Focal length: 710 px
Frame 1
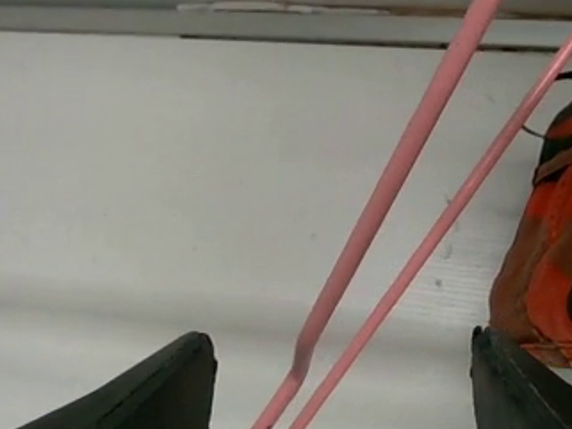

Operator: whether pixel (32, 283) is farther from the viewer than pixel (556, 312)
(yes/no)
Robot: yes
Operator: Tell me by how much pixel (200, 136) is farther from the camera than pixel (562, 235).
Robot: With pixel (562, 235) set to zero depth, pixel (200, 136) sits at 23.6 cm.
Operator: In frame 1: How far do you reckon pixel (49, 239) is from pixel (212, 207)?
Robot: The Euclidean distance from pixel (49, 239) to pixel (212, 207) measures 12.7 cm.
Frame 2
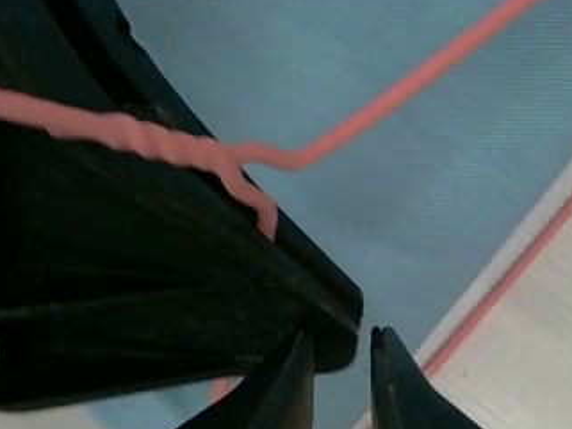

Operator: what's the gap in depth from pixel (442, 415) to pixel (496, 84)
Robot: The additional distance from the camera to pixel (496, 84), beyond pixel (442, 415), is 12.3 cm.
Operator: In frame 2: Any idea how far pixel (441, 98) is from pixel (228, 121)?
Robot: The distance from pixel (441, 98) to pixel (228, 121) is 7.7 cm.
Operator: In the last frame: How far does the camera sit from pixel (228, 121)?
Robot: Seen from the camera, pixel (228, 121) lies at a depth of 25.8 cm.
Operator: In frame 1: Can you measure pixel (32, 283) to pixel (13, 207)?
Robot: The distance separating pixel (32, 283) and pixel (13, 207) is roughly 6.4 cm.
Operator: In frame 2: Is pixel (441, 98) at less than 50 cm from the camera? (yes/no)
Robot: yes
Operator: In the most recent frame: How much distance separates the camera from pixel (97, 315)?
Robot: Seen from the camera, pixel (97, 315) lies at a depth of 14.3 cm.
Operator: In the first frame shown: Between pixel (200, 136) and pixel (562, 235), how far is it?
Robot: Between pixel (562, 235) and pixel (200, 136), the distance is 30.6 cm.
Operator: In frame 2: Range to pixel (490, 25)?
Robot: The distance from the camera to pixel (490, 25) is 20.9 cm.
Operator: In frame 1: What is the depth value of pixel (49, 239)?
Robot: Pixel (49, 239) has a depth from the camera of 54.1 cm.
